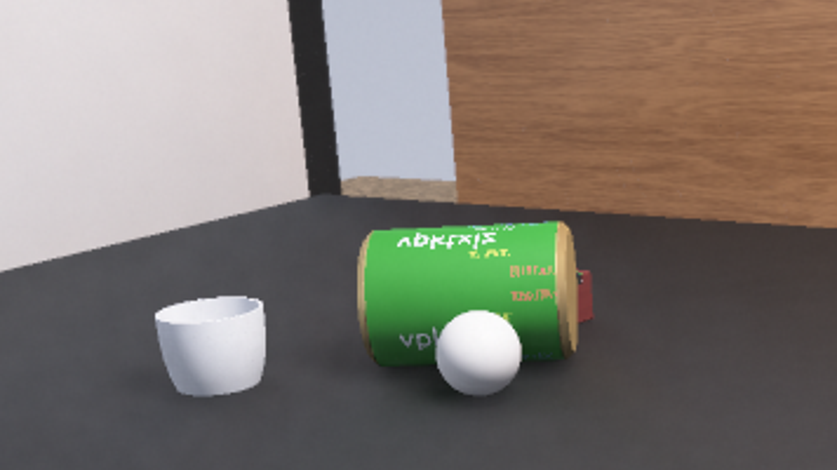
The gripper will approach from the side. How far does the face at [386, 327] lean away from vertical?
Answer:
12 deg.
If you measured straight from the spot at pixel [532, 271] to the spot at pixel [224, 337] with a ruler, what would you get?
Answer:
16.3 cm.
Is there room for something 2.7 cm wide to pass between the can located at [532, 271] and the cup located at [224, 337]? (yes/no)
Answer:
Yes.
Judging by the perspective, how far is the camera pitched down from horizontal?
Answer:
11 deg.
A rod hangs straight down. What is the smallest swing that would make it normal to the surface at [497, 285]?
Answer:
70 deg.
